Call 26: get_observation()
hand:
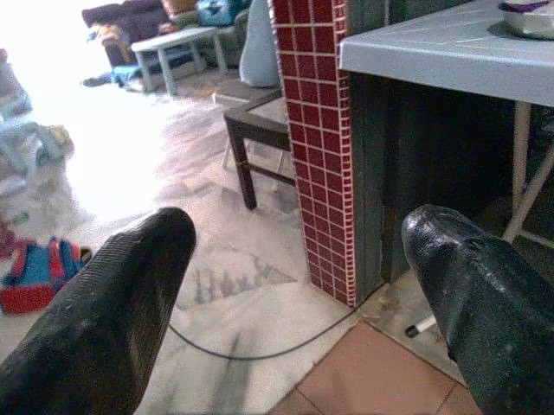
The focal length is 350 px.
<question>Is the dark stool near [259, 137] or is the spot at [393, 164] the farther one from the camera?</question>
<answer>dark stool near [259, 137]</answer>
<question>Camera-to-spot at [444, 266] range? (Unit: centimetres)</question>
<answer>8.0</answer>
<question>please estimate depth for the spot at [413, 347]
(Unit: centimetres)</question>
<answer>89.5</answer>
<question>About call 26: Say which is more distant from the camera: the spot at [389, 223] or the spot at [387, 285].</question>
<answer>spot at [387, 285]</answer>
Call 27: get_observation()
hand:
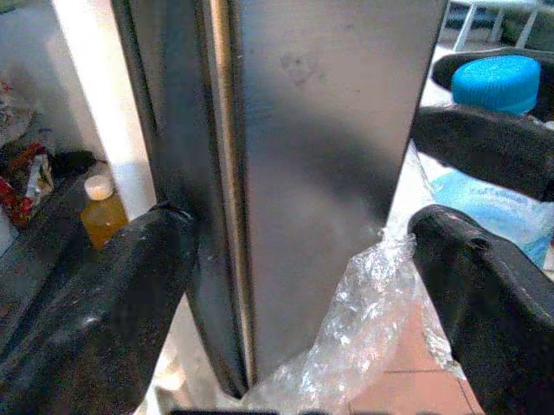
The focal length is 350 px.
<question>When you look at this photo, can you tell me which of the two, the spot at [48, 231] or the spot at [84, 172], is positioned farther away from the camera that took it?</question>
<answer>spot at [84, 172]</answer>
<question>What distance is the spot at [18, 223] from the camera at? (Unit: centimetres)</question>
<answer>43.2</answer>
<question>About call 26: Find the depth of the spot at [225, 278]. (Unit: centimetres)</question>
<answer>117.0</answer>
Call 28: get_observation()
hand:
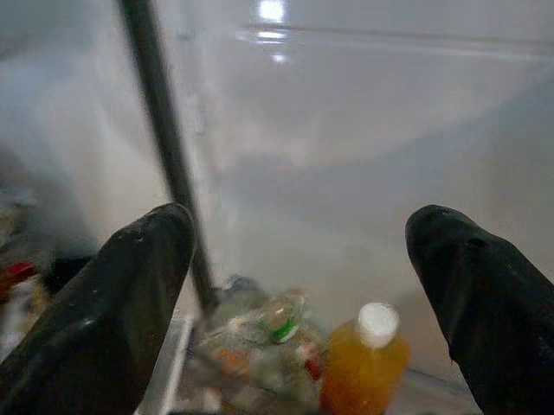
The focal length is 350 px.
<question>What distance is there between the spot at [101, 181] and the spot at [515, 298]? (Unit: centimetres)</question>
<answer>38.1</answer>
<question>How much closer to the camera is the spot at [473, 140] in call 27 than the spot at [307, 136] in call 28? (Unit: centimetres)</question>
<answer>16.8</answer>
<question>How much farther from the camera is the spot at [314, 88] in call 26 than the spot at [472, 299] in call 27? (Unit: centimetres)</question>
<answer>60.9</answer>
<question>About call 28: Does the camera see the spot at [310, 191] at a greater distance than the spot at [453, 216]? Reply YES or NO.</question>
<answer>YES</answer>
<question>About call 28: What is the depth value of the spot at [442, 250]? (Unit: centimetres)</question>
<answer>8.3</answer>
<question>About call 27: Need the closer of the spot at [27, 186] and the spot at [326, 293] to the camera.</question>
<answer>spot at [326, 293]</answer>
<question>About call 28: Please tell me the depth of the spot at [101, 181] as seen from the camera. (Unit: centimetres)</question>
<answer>36.6</answer>
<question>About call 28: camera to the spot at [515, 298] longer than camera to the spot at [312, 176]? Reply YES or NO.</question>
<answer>NO</answer>
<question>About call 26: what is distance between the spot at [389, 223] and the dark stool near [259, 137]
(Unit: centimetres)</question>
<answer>49.6</answer>
